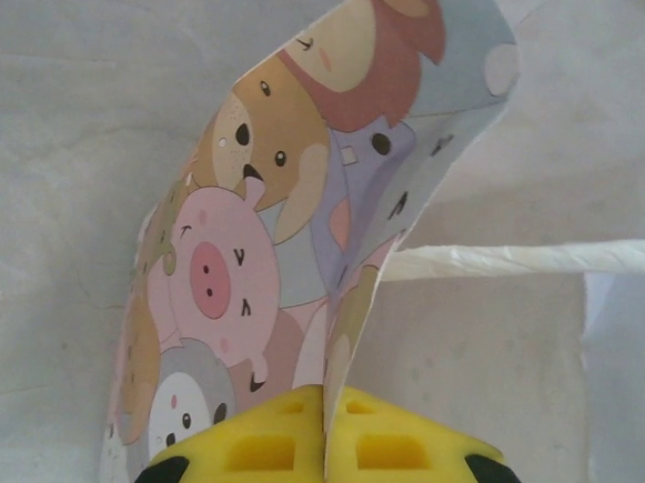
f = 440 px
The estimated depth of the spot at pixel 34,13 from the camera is 10.5 inches.
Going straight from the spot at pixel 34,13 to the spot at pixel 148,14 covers 2.6 inches.
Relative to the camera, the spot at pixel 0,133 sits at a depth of 10.0 inches.
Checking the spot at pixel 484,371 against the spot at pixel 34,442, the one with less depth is the spot at pixel 34,442.
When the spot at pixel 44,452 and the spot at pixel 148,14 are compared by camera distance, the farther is the spot at pixel 148,14.
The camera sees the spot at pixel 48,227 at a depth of 10.3 inches.
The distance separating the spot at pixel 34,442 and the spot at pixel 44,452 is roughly 0.3 inches.
